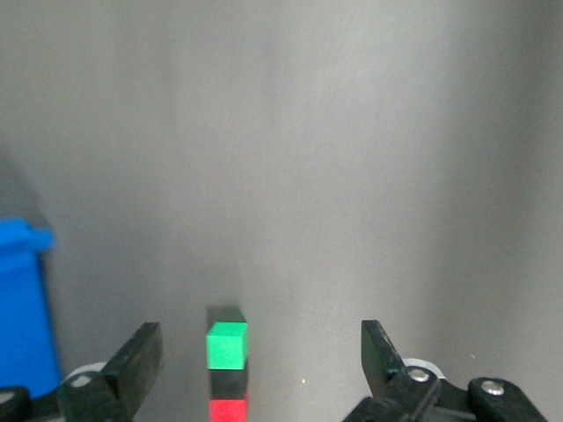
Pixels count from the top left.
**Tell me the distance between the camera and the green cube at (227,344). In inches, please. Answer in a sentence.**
The depth of the green cube at (227,344) is 13.1 in.

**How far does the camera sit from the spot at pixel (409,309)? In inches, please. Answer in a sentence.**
The camera sees the spot at pixel (409,309) at a depth of 14.7 in.

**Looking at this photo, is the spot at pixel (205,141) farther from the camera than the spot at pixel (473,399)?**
Yes.

